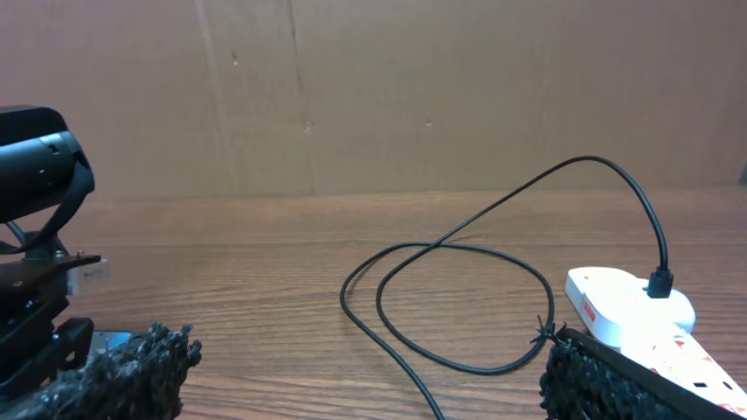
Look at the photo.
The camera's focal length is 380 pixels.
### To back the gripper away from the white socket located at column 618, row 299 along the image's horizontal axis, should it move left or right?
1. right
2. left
2.

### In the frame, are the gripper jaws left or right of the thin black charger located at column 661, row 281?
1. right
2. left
2.

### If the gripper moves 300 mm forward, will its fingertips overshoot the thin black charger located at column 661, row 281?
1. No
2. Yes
2.

